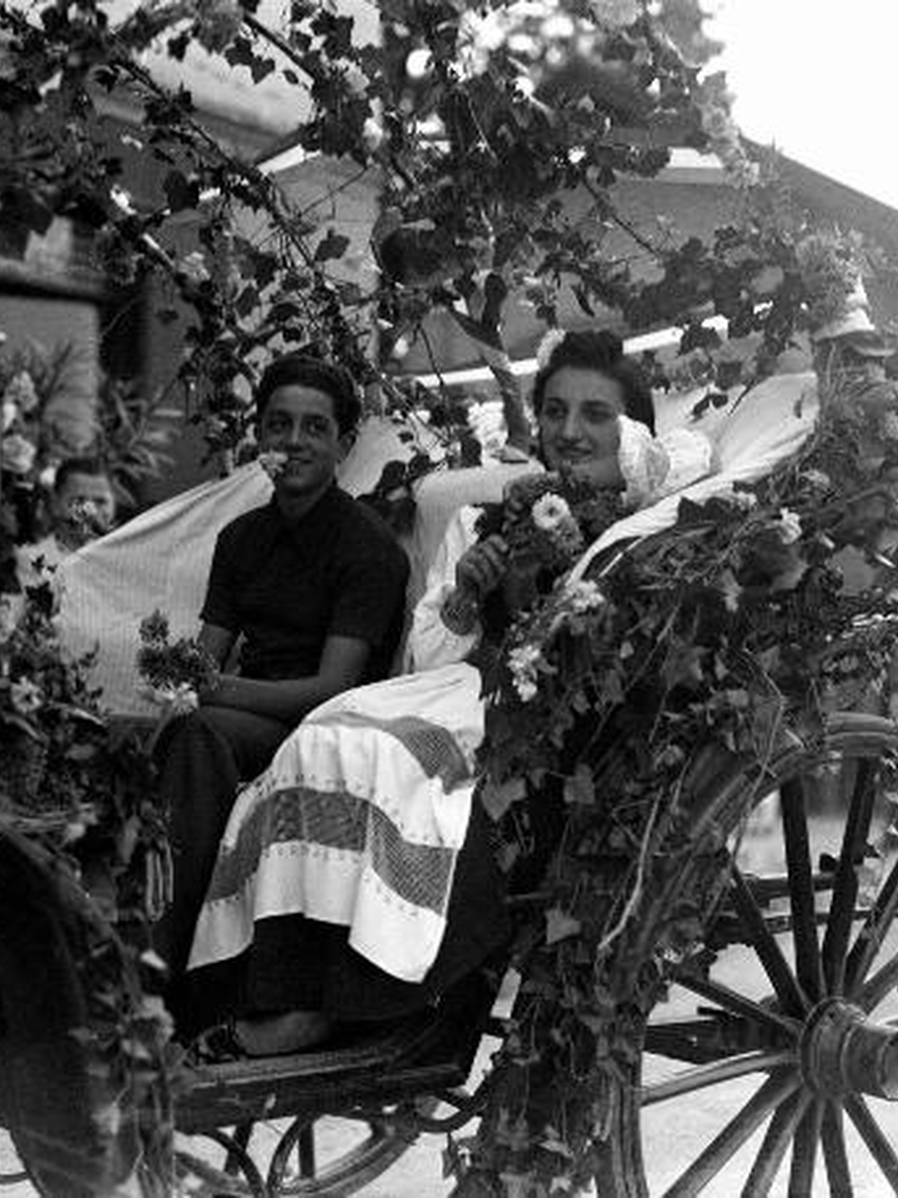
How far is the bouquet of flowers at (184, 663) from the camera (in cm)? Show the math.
Edges: (158, 610), (159, 711)
True size ≈ 17.0 cm
Size in pixels = √((159 − 158)² + (711 − 610)²) = 101 px
Focal length ≈ 1920 px
Distance = focal length × true size / size in pixels = 1920 × 17.0 / 101 = 323.2 cm
